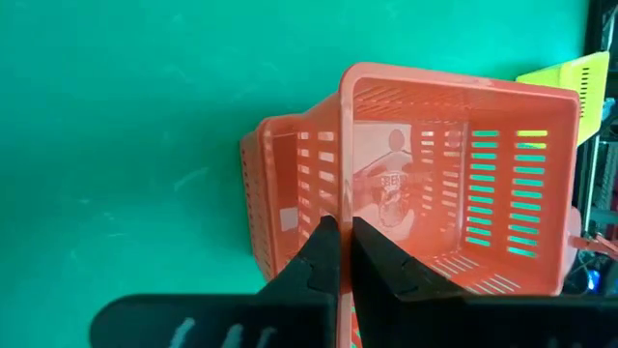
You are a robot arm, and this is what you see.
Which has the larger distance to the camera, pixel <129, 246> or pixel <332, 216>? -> pixel <129, 246>
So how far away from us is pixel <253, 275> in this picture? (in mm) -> 225 mm
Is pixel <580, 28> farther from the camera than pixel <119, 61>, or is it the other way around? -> pixel <580, 28>
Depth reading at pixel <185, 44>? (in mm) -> 175 mm
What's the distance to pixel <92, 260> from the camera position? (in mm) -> 166 mm
